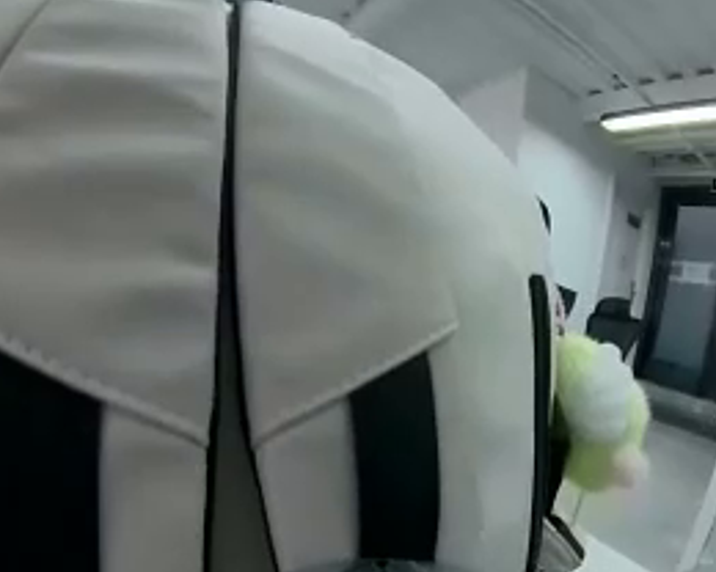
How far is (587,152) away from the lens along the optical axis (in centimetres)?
354.4

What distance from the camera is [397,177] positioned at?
0.139 meters

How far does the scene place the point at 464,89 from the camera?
367.2 centimetres

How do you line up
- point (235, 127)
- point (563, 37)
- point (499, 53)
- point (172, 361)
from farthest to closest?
point (499, 53) > point (563, 37) > point (235, 127) > point (172, 361)

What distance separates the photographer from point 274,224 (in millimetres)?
107

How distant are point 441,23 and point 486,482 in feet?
10.950

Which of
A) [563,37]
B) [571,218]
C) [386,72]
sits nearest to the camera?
[386,72]

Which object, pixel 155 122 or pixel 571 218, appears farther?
pixel 571 218

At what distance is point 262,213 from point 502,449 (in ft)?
0.380

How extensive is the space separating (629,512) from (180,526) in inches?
101.64

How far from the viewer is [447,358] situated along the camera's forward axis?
11.8cm

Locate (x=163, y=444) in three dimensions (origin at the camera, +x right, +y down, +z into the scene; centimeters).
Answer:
(-4.0, 3.1, 7.7)

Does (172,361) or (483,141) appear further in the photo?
(483,141)

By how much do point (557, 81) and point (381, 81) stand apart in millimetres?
3843

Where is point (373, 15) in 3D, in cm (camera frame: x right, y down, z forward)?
(8.8, -182.2, 262.9)

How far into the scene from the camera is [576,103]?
11.243 ft

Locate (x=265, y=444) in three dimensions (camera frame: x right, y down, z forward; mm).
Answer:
(-21, 36, 89)

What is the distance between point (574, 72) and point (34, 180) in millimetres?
3874

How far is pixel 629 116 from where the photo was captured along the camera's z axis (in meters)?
2.756

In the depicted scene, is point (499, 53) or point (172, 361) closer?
point (172, 361)

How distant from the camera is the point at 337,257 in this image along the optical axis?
112 mm

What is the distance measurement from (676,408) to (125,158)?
502.0cm

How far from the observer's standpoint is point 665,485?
2.136m
